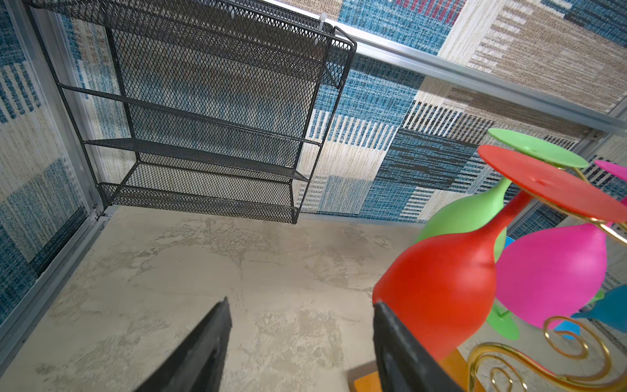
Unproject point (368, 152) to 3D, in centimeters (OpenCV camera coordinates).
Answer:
(16.7, -8.7, 54.4)

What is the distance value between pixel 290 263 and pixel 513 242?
1.158 ft

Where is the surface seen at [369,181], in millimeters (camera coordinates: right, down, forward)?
(187, -20, 597)

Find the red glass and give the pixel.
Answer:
(441,287)

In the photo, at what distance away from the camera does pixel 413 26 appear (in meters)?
0.39

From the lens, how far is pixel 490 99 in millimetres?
505

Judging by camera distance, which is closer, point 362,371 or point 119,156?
point 362,371

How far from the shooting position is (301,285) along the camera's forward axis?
424mm

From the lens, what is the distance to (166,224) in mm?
454

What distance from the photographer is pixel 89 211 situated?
47.4 cm

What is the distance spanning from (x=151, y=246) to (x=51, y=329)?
0.493 feet

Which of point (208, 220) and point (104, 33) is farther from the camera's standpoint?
point (208, 220)

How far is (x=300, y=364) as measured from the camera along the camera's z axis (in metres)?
0.33

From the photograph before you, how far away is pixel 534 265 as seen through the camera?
250mm

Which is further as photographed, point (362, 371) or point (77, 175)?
point (77, 175)

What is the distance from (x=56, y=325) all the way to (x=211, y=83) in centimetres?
40.3

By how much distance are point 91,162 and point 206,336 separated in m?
0.53

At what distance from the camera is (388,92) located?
1.518ft
